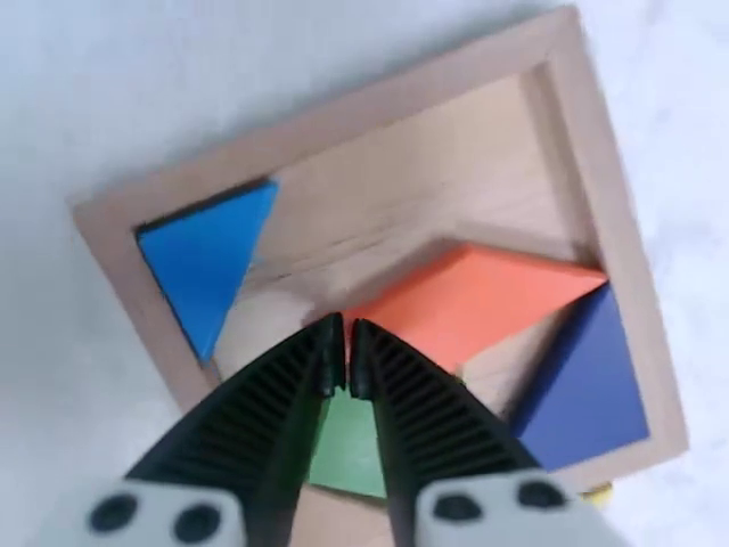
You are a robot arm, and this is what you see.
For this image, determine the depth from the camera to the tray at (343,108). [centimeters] About 11.5 centimeters.
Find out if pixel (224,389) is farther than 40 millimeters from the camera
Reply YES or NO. YES.
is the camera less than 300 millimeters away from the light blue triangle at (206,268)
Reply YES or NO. YES.
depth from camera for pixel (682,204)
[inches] About 5.0 inches.
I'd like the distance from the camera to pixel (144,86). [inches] About 4.7 inches.
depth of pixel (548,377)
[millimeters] About 139 millimeters.
